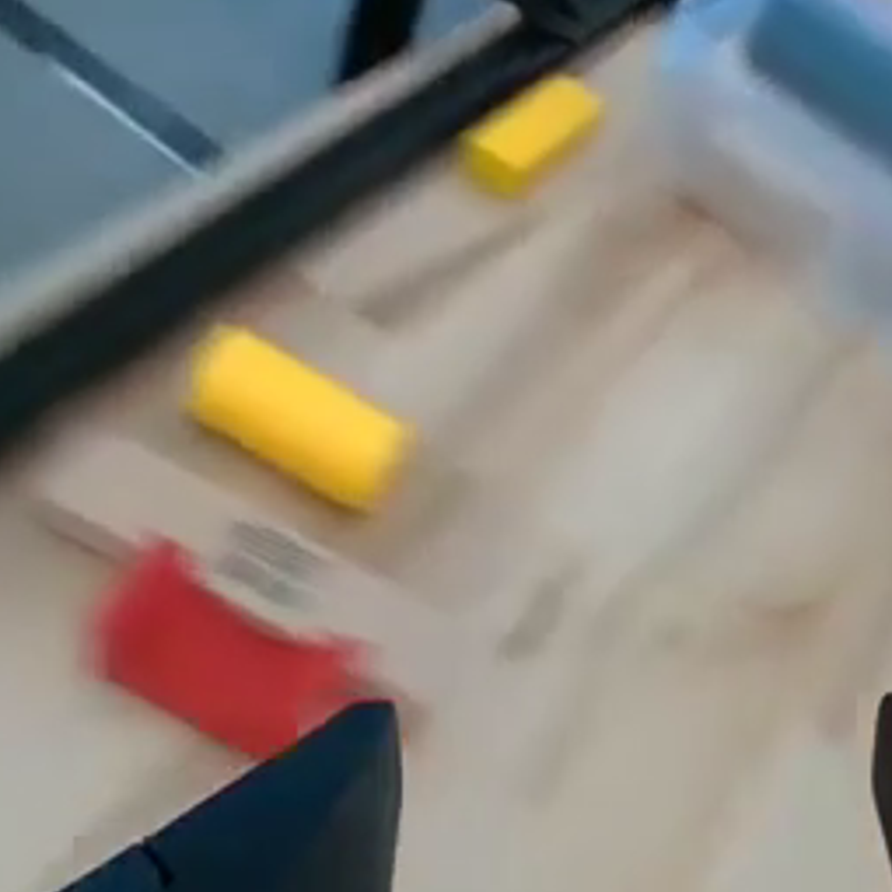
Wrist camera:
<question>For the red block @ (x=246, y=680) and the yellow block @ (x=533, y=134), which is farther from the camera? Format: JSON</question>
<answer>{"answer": "yellow block"}</answer>
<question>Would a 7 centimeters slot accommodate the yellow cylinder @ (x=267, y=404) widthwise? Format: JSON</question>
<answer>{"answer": true}</answer>
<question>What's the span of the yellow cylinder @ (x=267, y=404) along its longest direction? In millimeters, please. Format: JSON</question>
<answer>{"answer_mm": 66}</answer>
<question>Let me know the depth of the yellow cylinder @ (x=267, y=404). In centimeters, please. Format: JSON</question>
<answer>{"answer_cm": 32.7}</answer>
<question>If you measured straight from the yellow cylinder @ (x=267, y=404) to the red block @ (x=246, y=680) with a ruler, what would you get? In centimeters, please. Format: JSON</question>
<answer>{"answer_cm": 8.4}</answer>
